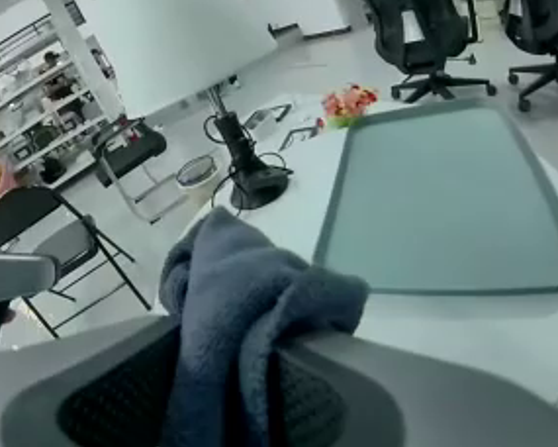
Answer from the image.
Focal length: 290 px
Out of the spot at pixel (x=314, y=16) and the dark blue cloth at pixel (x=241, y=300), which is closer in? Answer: the dark blue cloth at pixel (x=241, y=300)
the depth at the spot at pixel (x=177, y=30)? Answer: 9.3 inches
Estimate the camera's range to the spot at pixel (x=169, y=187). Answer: 83.2 inches
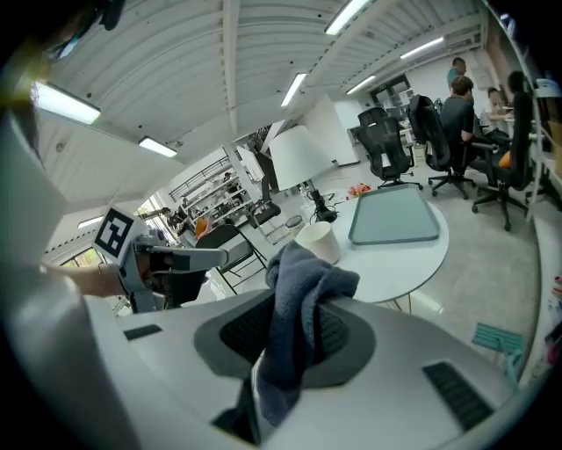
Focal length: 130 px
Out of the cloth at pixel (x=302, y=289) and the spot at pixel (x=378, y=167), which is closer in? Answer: the cloth at pixel (x=302, y=289)
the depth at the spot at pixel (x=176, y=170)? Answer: 126.0 inches
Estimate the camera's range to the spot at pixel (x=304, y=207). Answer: 59.4 inches
